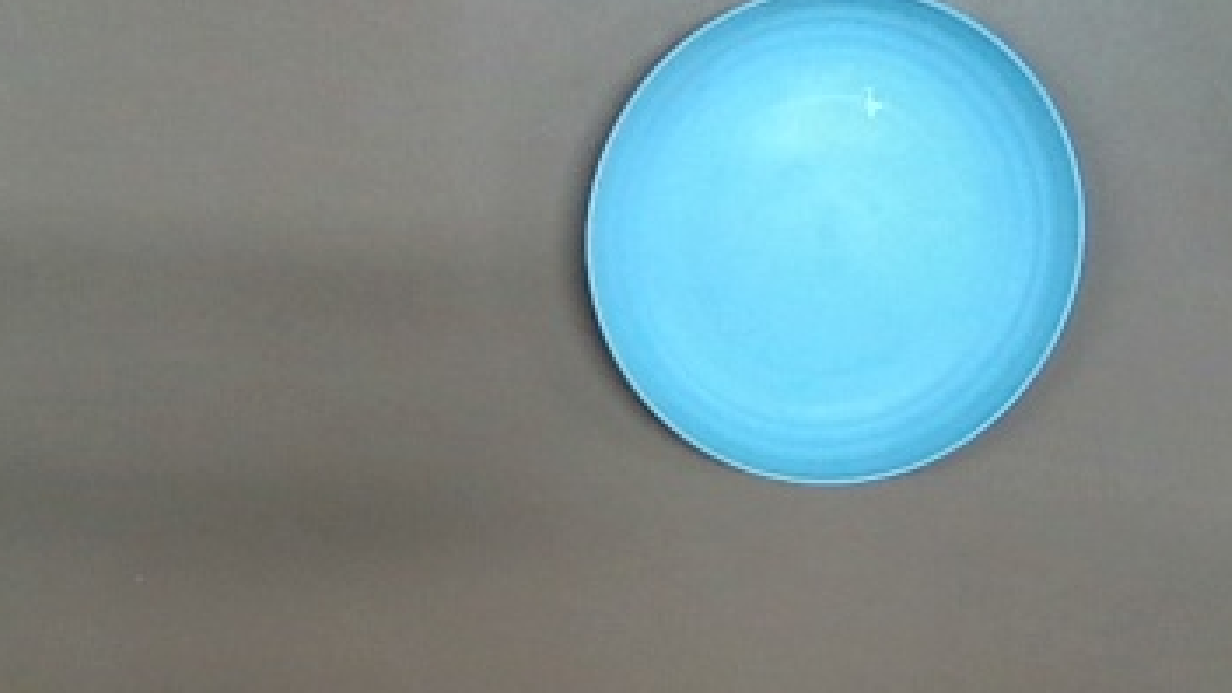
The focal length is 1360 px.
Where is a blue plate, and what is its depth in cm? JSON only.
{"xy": [834, 197], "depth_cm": 55.6}
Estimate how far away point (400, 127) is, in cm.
55.2
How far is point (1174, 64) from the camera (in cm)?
54.7
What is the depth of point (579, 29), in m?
0.543
